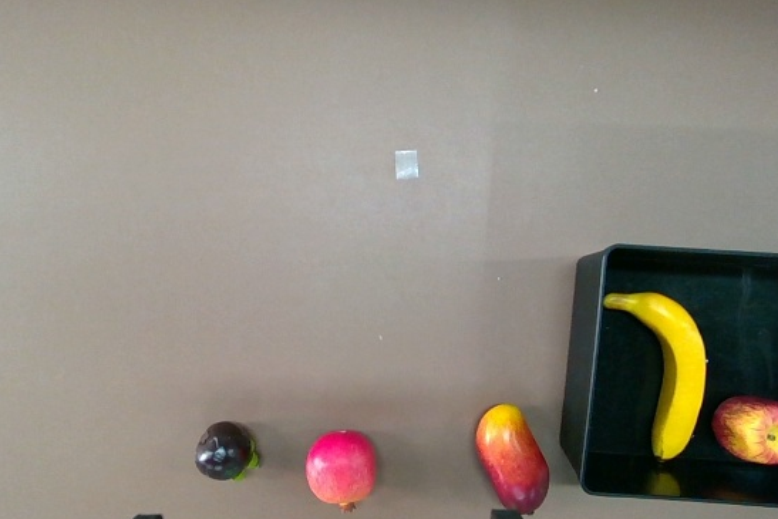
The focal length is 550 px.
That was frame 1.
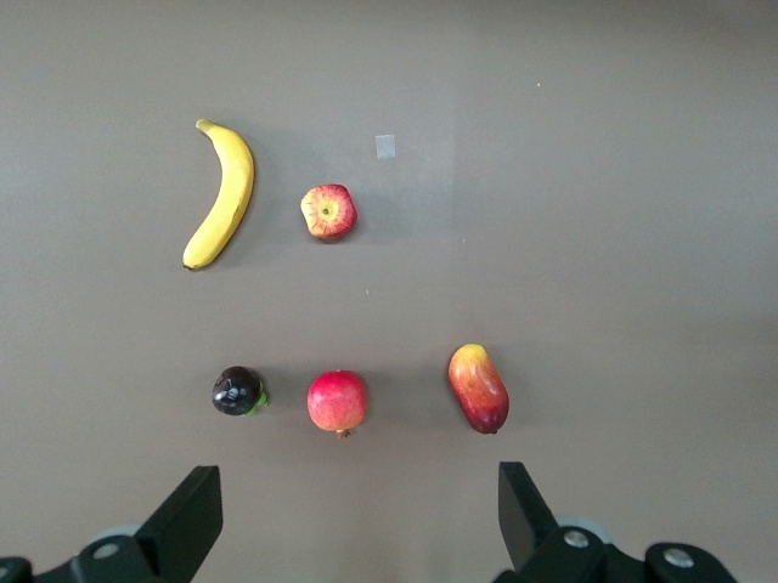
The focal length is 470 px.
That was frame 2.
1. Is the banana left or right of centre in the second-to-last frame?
Right.
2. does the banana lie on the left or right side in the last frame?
Left.
